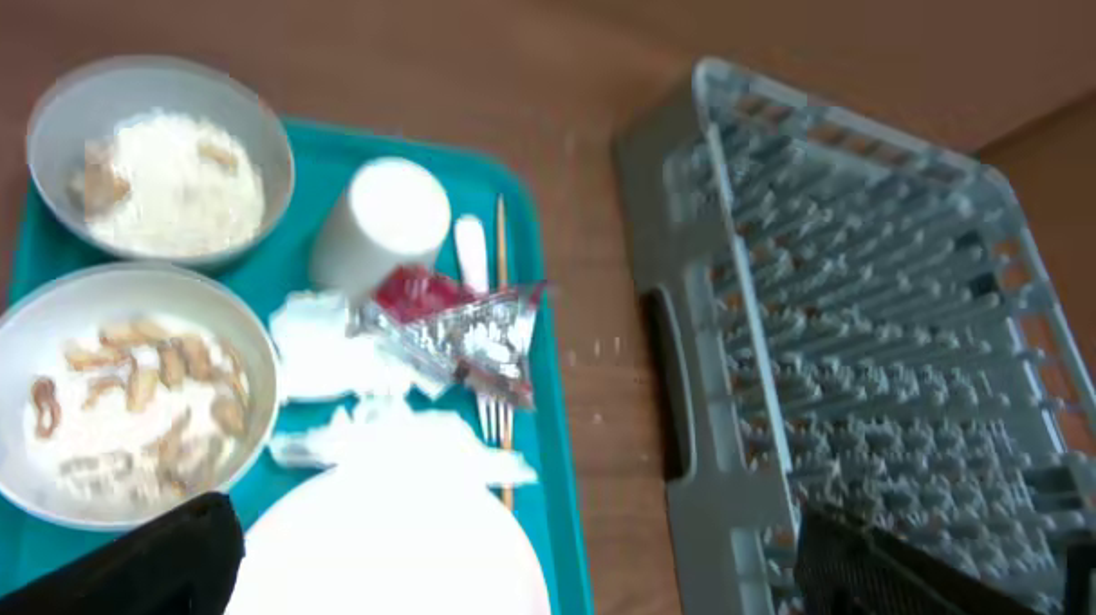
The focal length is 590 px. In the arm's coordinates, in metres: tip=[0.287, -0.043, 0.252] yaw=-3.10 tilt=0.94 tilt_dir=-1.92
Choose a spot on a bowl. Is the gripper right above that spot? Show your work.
Bowl: at (123, 89)
Going straight down, the gripper lands at: (290, 543)
Gap right in the picture: about -0.126 m
Gap up in the picture: about 0.228 m
Picture right, in the arm's axes = (cos(yaw), sin(yaw)) = (cos(-3.10), sin(-3.10)) = (-0.999, -0.042)
Picture up, in the arm's axes = (-sin(yaw), cos(yaw)) = (0.042, -0.999)
Move = gap right * picture right + gap up * picture up = -0.126 * (-0.999, -0.042) + 0.228 * (0.042, -0.999) = (0.135, -0.222) m
New position = tip + move = (0.287, -0.043) + (0.135, -0.222) = (0.422, -0.265) m
Distance to move = sqrt(0.135^2 + (-0.222)^2) = 0.260 m
Lined up (within 0.02 m)? 0.260 >= 0.02, so no
